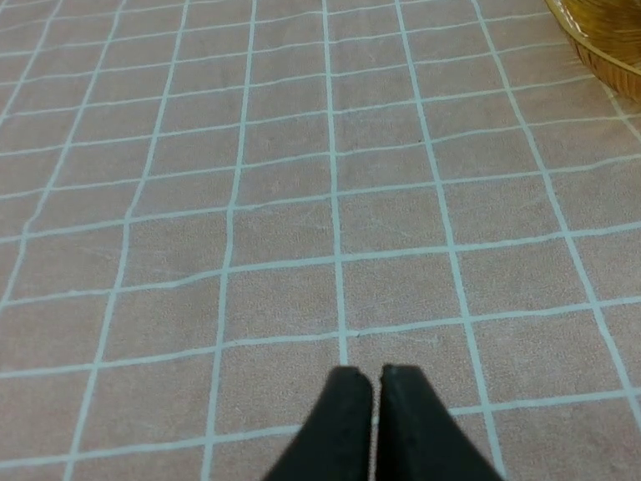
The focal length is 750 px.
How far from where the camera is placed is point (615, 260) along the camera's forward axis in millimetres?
294

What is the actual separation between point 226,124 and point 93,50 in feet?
0.460

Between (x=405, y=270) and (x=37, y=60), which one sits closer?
(x=405, y=270)

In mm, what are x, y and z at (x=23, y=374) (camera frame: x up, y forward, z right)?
(-51, 294, -112)

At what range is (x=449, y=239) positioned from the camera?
1.036 feet

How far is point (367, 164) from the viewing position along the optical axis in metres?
0.362

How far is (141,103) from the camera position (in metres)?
0.431

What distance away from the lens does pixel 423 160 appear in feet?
1.172

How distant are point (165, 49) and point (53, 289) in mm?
205

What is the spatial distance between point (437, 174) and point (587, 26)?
14.1 cm

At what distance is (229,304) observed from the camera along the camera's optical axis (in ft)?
1.002

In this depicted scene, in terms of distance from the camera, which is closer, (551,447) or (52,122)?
(551,447)

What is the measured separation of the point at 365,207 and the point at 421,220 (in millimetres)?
27

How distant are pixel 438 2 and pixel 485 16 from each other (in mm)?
36

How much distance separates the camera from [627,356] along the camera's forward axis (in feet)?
0.853

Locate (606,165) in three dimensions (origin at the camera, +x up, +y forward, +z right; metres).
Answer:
(0.034, 0.336, 0.129)

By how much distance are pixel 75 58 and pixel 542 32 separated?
0.287 metres

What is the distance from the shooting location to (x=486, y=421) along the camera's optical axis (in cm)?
25.0

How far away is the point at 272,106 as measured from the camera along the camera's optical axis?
0.411m

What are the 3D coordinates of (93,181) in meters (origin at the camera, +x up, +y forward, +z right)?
(0.029, 0.381, -0.112)

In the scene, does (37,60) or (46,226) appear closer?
(46,226)

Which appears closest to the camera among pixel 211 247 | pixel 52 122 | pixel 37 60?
pixel 211 247

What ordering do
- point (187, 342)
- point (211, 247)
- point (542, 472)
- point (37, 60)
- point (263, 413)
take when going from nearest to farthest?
point (542, 472) < point (263, 413) < point (187, 342) < point (211, 247) < point (37, 60)
